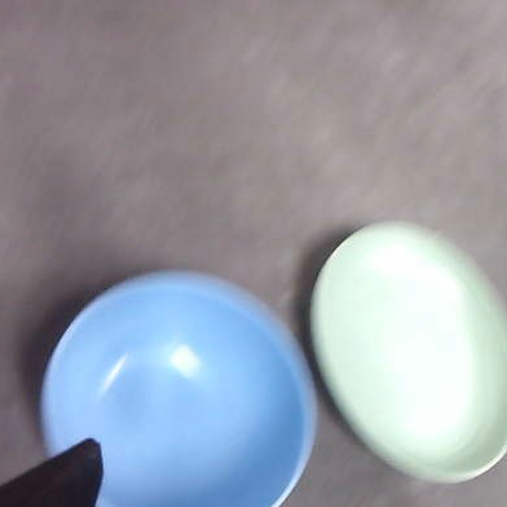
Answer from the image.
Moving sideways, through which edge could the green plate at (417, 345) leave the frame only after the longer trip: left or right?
left
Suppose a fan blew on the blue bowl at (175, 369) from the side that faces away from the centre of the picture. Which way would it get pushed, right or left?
right
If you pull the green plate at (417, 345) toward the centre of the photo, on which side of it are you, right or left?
left
